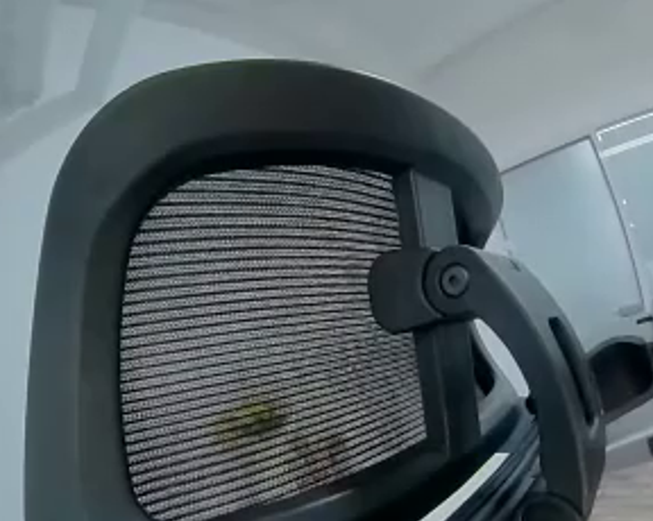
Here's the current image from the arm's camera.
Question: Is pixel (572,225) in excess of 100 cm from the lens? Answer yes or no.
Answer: yes

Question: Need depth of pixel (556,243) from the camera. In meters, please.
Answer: 2.233 m

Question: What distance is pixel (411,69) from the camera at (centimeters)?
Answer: 209.2 cm

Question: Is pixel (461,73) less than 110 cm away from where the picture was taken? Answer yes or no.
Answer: no

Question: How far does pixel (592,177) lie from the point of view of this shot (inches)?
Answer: 82.0 in

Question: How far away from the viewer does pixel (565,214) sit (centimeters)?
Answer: 220.4 cm

